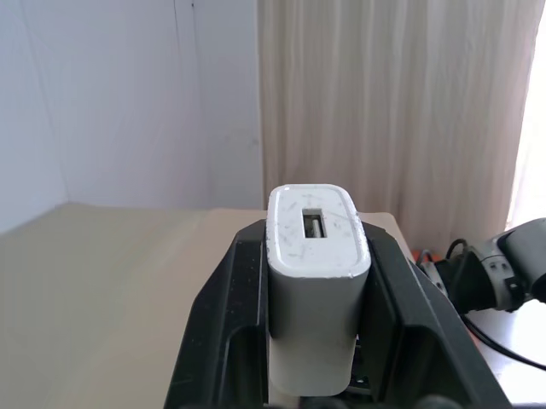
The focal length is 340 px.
What's the z-distance of the point at (x=363, y=346) from the camera (inches)? Number only.
2.9
From the camera, how far is the point at (x=306, y=386) (inches)? Number only.
3.4
Would you say the point at (x=297, y=224) or the point at (x=68, y=32) is farther from the camera?
point at (x=68, y=32)
What's the z-distance of the point at (x=316, y=368) from the camera (inches)? Number only.
3.3
Need depth of the point at (x=348, y=267) from the camera. Measure in inches. Number only.
2.7
